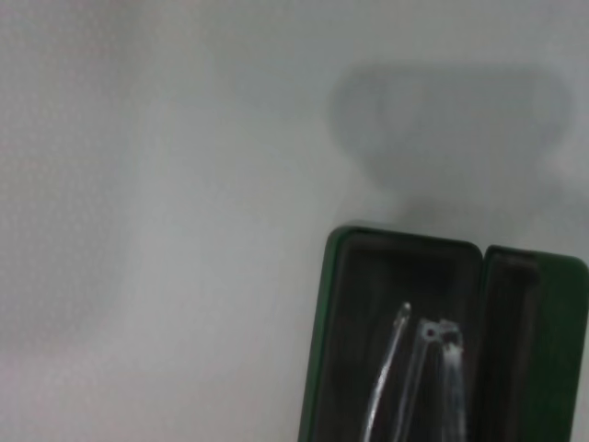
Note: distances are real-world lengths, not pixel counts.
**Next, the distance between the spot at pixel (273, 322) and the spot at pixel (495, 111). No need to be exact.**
approximately 14 cm

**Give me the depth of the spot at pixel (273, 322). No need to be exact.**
approximately 24 cm

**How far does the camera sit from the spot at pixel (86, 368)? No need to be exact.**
approximately 22 cm

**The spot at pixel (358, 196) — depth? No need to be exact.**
approximately 24 cm

